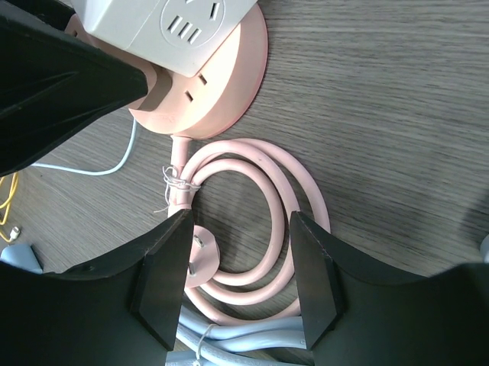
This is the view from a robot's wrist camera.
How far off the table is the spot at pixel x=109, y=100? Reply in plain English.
Its height is 2.7 in.
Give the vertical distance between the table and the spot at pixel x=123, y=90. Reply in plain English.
It's 2.5 in up.
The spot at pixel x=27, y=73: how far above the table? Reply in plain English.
It's 4.1 in up.
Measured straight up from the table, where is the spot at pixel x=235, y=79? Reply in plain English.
It's 0.9 in up.
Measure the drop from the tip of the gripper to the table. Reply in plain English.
The drop is 1.1 in.
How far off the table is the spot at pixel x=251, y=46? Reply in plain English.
It's 0.7 in up.
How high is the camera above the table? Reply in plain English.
The camera is at 5.9 in.
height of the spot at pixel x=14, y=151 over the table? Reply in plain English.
Its height is 4.0 in.
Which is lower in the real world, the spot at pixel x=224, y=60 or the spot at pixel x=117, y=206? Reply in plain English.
The spot at pixel x=117, y=206 is lower.
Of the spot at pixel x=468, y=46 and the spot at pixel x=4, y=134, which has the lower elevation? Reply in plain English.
It's the spot at pixel x=468, y=46.
